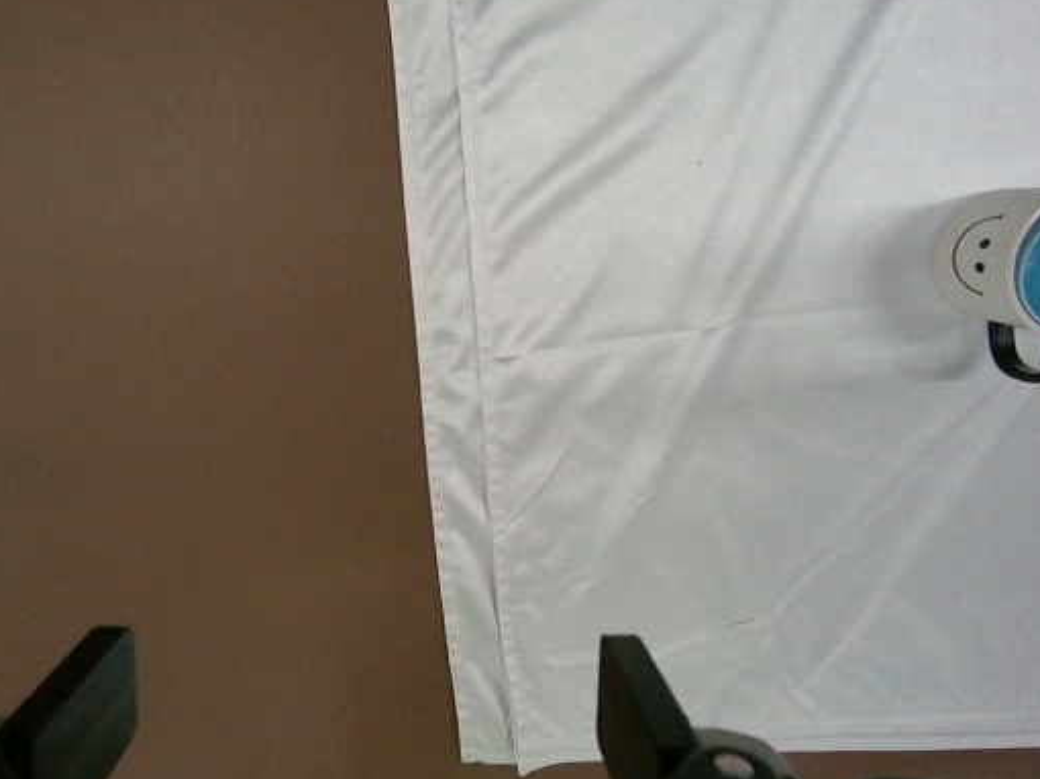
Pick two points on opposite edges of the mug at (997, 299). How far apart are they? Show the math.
True size: about 11.8 cm
Edge pixels: (997, 190), (997, 361)
Apparent size = 361 - 190 = 171 px
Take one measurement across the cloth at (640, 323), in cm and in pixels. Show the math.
True size: about 39.4 cm
Edge pixels: (417, 323), (975, 323)
Apparent size = 975 - 417 = 558 px
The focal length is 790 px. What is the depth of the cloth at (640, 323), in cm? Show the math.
Distance from the camera = focal length * true size / apparent size = 790 * 39.4 / 558 = 55.8 cm
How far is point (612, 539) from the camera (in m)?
0.597
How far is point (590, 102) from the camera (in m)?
0.531
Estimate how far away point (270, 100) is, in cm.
54.1
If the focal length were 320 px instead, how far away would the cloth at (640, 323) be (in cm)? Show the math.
Distance from the camera = focal length * true size / apparent size = 320 * 39.4 / 558 = 22.6 cm
